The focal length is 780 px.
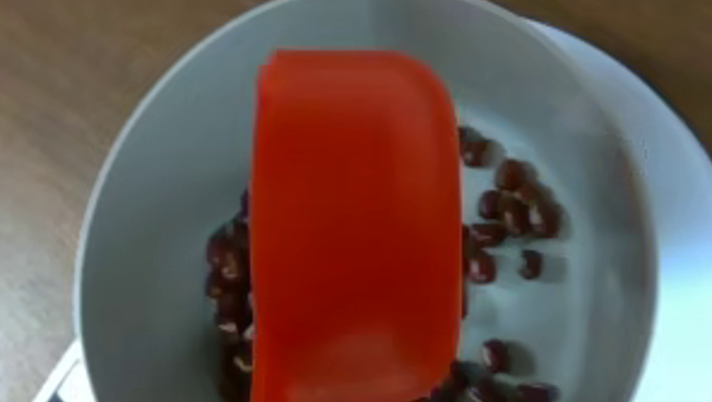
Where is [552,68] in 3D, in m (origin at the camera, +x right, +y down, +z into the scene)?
(0.036, -0.025, 0.151)

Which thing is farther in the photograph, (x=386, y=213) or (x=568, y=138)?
(x=568, y=138)

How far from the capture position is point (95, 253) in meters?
0.17

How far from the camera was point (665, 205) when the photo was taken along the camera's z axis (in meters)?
0.18

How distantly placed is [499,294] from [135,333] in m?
0.09

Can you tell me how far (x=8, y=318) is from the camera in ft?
0.94

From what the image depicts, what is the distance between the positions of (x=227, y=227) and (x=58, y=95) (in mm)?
139

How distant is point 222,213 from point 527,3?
11.5 cm

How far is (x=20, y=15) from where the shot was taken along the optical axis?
0.32 m

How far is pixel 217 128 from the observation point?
7.55 inches

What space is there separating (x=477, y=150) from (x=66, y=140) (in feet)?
0.58

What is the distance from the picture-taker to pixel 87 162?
0.29m

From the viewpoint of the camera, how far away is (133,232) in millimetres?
184

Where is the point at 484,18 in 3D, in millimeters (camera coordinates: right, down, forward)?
(24, -35, 156)

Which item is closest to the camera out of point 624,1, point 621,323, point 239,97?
point 621,323

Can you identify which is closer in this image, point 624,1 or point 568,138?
point 568,138

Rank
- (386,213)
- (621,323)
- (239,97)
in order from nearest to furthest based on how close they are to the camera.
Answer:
(386,213) < (621,323) < (239,97)

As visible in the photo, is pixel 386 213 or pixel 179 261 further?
pixel 179 261

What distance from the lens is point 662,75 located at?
22.8cm

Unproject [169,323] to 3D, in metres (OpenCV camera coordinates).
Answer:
(-0.047, 0.030, 0.189)

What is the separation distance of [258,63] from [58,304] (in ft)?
0.49

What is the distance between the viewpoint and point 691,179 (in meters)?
0.18

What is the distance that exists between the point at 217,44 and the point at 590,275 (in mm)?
96
